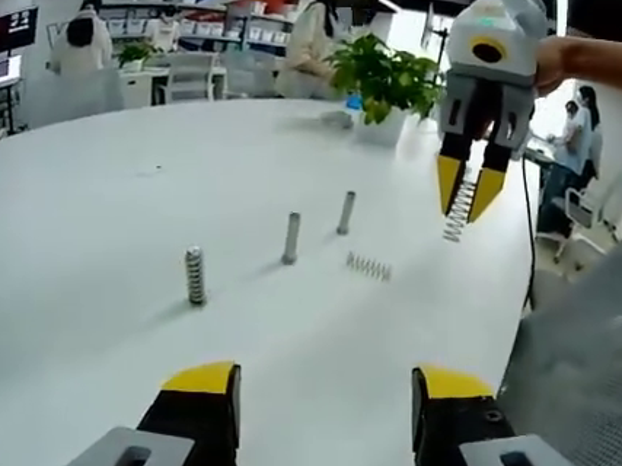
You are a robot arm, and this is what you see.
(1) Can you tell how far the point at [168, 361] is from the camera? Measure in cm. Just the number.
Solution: 20.5
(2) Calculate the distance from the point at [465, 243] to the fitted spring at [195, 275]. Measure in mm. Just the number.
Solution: 394
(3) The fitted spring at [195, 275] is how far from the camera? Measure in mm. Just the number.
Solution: 242
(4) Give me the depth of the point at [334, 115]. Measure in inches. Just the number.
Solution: 40.7
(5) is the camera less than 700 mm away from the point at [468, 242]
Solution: Yes.
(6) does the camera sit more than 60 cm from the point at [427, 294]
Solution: No.
